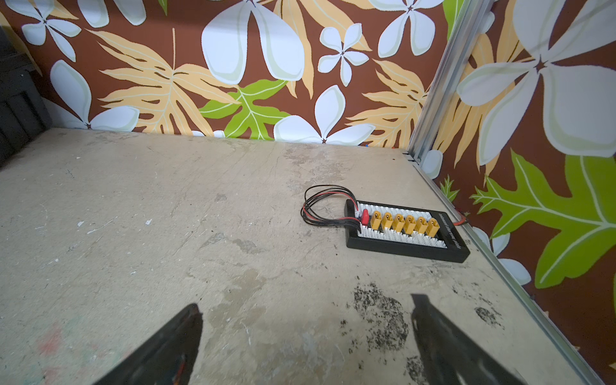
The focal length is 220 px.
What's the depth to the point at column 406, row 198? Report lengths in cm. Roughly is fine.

35 centimetres.

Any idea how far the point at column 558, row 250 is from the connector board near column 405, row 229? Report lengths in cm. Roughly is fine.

18 centimetres.

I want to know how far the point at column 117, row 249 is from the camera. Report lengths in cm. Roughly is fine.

23 centimetres.

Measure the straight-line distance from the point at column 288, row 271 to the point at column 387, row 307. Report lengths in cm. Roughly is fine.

10 centimetres.

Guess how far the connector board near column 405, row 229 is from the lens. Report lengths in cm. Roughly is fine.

27 centimetres.

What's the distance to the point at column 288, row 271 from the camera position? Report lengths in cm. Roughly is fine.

23 centimetres.

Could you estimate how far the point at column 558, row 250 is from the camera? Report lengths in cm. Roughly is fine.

26 centimetres.

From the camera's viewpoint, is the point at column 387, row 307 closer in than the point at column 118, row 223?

Yes.

